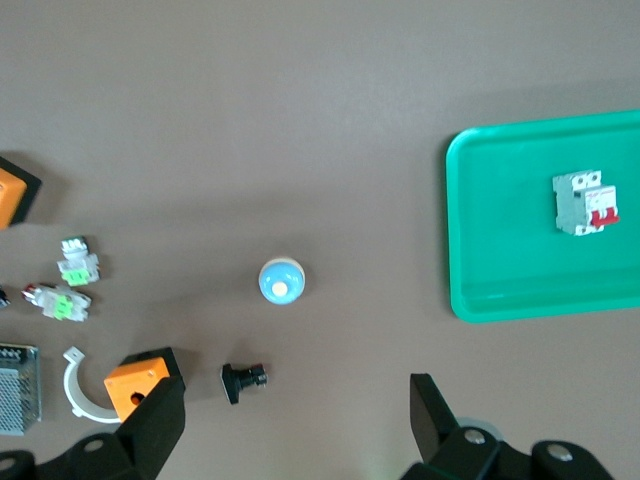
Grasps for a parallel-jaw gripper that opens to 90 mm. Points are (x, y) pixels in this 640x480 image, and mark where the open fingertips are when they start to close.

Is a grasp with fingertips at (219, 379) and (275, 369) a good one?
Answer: Yes

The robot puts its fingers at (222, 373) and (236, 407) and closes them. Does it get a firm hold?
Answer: No

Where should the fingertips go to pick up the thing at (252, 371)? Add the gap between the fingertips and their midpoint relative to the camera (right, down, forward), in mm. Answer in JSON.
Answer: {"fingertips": [[228, 361], [245, 394]], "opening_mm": 61, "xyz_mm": [-128, 205, 579]}

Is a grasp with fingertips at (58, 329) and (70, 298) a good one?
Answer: No

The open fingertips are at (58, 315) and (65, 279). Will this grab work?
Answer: Yes

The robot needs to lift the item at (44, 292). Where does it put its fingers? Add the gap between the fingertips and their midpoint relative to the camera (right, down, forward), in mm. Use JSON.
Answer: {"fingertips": [[51, 273], [79, 326]], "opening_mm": 86, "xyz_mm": [-368, 84, 550]}

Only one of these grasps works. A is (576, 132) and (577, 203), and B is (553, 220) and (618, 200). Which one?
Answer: B

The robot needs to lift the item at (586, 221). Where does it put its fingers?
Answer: [[585, 167], [587, 236]]

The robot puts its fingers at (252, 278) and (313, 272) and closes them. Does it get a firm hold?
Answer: Yes

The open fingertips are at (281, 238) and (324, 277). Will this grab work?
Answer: No

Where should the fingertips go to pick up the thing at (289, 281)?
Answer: [[254, 270], [310, 286]]

